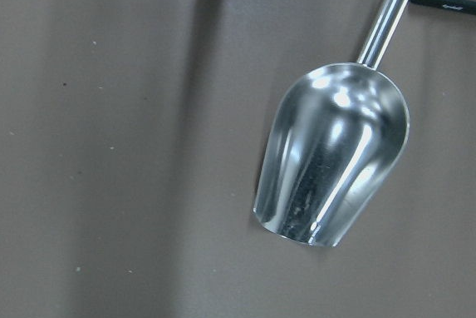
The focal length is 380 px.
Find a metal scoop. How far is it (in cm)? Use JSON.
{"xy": [338, 136], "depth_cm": 29.7}
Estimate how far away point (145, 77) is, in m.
0.329
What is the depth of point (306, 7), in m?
0.334
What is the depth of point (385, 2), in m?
0.282
